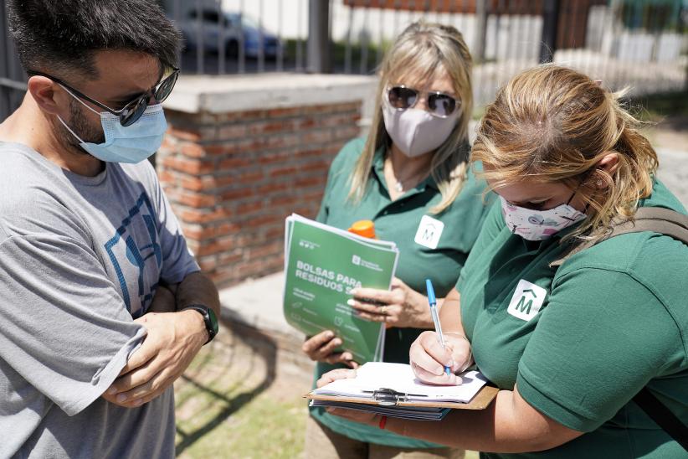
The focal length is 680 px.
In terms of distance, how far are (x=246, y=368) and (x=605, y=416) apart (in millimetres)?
3291

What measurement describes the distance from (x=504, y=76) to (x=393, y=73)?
494 cm

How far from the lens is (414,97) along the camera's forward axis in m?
2.38

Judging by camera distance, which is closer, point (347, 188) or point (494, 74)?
point (347, 188)

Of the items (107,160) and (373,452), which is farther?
(373,452)

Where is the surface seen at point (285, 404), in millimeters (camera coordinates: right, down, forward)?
(-354, 1067, 4164)

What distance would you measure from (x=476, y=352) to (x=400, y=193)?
2.84 feet

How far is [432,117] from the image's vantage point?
2.34m

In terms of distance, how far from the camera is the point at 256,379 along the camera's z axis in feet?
14.3

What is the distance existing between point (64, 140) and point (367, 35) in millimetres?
5164

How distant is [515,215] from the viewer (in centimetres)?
159

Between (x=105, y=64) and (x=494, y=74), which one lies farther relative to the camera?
(x=494, y=74)

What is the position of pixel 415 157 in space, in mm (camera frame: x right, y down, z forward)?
(259, -259, 2473)

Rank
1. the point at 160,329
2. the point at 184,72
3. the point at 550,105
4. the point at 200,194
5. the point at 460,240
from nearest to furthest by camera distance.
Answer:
the point at 550,105 < the point at 160,329 < the point at 460,240 < the point at 200,194 < the point at 184,72

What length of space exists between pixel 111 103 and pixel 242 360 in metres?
2.98

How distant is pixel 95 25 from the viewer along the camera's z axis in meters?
1.58

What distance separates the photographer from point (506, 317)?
62.7 inches

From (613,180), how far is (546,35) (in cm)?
524

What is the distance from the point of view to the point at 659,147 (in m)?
6.52

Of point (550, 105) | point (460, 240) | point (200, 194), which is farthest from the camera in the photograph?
point (200, 194)

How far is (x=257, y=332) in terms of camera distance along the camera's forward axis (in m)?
4.35

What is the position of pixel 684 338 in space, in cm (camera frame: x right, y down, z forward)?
(66, 21, 133)

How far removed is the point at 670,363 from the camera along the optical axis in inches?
53.0
